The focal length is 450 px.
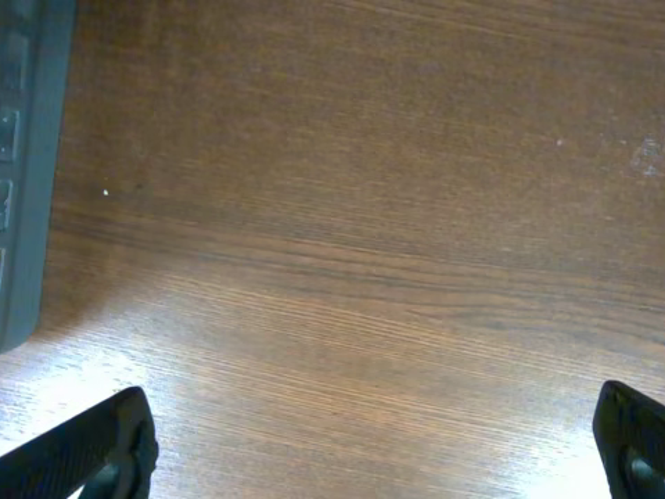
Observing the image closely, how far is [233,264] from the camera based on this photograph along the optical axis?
291mm

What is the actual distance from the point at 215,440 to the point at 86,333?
0.362ft

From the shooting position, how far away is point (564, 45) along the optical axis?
9.68 inches

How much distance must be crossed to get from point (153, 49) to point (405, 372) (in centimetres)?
25.3

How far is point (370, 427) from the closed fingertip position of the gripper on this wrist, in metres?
0.209

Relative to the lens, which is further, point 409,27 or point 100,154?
point 100,154

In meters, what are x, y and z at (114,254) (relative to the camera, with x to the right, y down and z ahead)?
(-0.139, 0.003, 0.303)

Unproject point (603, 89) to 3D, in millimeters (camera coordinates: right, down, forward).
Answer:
(157, -93, 245)

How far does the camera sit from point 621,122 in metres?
0.244

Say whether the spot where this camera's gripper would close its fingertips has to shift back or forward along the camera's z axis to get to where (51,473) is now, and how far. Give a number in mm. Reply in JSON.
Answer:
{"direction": "back", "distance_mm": 22}

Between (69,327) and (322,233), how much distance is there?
18.1 centimetres

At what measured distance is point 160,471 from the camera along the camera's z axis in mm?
313

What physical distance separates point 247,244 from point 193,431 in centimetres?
13.1

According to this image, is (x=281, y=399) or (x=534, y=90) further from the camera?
(x=281, y=399)

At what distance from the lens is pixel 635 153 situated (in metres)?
0.245

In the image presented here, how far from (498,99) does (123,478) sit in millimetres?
252

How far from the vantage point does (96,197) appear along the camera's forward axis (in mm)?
301

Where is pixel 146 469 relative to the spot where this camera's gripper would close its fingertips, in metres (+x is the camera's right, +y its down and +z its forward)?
(-0.048, 0.012, 0.003)

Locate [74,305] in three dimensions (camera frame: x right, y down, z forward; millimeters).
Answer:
(-168, 37, 311)

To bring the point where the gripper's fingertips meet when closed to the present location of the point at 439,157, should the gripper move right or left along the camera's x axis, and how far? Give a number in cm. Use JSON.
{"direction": "right", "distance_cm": 5.6}

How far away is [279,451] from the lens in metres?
0.298

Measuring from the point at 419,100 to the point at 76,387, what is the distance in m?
0.291

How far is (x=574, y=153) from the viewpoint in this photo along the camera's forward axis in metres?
0.250

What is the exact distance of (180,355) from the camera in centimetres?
30.3

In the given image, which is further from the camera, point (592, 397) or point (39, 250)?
point (39, 250)
